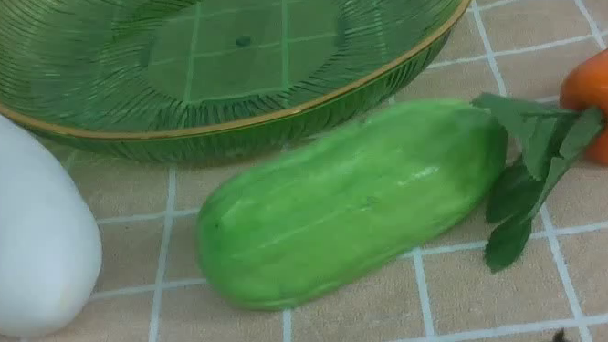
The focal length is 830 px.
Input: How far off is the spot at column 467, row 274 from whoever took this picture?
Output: 0.284 m
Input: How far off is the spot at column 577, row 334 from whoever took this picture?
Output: 0.257 m
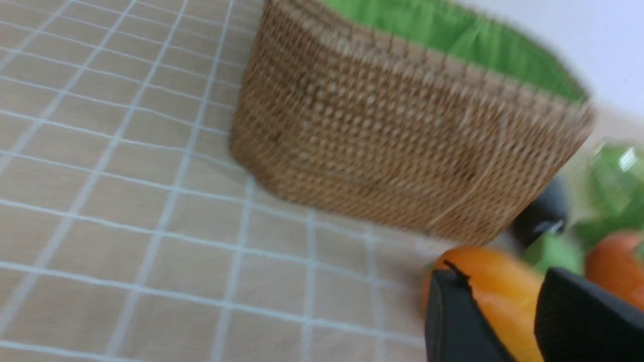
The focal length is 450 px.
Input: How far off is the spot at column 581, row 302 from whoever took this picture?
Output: 0.098 m
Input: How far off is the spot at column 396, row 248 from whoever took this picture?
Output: 0.366 m
